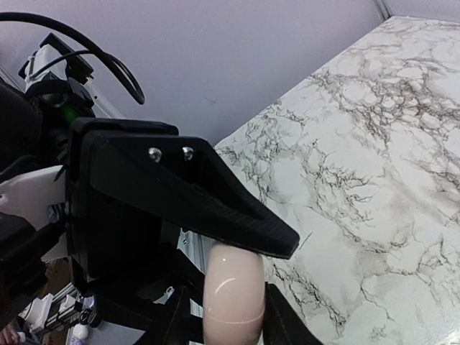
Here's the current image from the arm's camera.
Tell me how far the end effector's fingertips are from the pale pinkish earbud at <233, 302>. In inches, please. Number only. 0.9
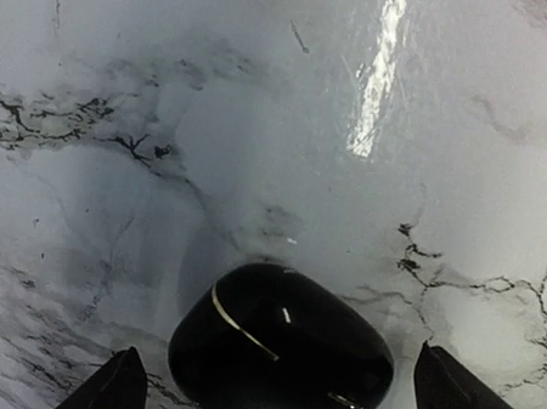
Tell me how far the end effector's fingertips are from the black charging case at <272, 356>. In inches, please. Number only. 0.6
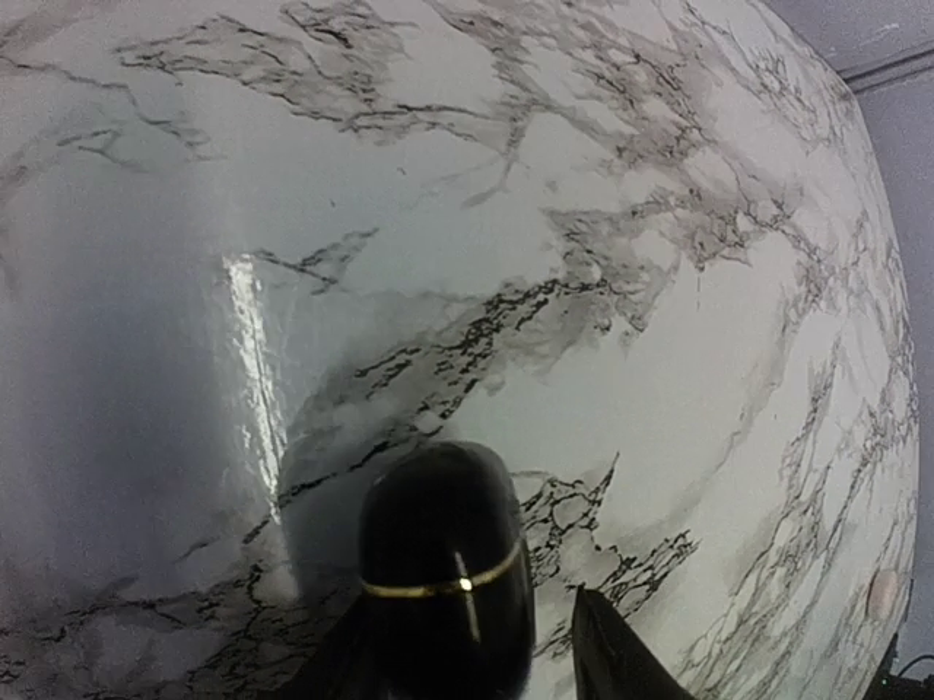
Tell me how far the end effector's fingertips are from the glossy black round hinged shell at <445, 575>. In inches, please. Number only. 1.1
